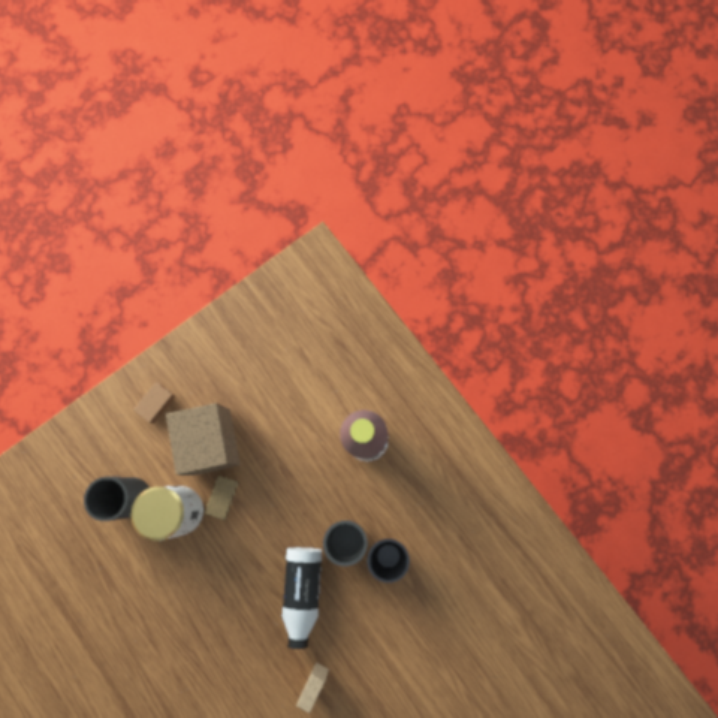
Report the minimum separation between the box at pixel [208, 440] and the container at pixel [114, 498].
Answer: around 0.068 metres
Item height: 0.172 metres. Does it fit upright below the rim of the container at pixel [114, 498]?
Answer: no
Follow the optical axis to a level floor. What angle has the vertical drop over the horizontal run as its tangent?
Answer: around 80°
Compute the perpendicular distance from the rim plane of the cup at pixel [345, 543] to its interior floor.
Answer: around 0.055 metres
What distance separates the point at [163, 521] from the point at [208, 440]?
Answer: around 0.126 metres
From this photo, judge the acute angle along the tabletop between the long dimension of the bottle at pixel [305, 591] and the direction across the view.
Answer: around 87°
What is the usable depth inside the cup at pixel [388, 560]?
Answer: around 0.064 metres
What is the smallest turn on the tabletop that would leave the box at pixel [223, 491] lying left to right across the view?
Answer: around 71°
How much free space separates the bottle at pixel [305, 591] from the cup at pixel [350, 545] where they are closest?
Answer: around 0.009 metres
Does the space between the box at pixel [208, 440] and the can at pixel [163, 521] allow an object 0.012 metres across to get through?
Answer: yes
